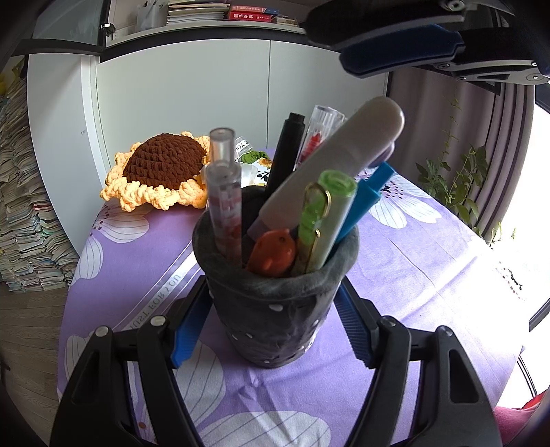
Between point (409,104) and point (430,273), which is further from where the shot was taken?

point (409,104)

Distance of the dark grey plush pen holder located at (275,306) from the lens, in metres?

0.067

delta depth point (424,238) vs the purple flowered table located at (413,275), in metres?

0.050

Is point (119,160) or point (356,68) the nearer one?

point (356,68)

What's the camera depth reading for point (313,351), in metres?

0.130

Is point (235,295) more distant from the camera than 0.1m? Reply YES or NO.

NO

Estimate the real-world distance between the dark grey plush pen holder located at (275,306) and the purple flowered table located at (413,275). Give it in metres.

0.190

